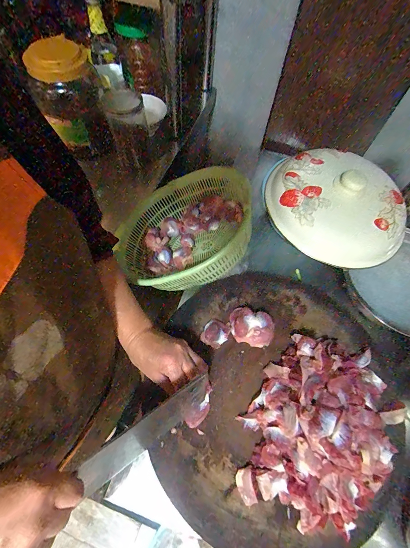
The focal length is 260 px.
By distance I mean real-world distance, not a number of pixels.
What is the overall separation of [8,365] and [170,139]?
2.338 feet

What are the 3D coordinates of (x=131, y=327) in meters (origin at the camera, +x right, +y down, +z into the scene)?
(-0.107, 0.077, 0.379)

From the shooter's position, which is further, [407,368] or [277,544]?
[407,368]

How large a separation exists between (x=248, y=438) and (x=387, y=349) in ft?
0.85

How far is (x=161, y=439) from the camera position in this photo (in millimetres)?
365

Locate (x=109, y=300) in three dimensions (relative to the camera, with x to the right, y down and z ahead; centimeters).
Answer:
(-13.6, 3.7, 37.5)

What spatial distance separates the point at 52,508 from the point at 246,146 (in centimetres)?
70.5

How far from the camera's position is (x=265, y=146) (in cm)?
58.8

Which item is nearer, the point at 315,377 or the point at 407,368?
the point at 315,377

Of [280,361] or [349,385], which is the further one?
[280,361]

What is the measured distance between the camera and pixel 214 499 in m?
0.34

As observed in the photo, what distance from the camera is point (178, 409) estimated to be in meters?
0.38

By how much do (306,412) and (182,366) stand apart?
174mm

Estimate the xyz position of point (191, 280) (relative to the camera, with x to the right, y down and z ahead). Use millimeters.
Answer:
(-23, 11, 445)

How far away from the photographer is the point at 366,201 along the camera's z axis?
18.07 inches

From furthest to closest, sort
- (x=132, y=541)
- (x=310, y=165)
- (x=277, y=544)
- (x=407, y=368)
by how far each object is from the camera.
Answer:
(x=132, y=541), (x=310, y=165), (x=407, y=368), (x=277, y=544)

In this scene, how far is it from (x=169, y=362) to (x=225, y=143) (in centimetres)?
57.9

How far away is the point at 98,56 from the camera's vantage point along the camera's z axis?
59.6 centimetres

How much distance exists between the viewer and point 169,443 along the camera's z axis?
364 mm

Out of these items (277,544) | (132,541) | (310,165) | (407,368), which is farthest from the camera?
(132,541)

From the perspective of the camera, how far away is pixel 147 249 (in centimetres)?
56.8

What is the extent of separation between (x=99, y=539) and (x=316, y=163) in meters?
1.34

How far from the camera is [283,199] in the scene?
490mm
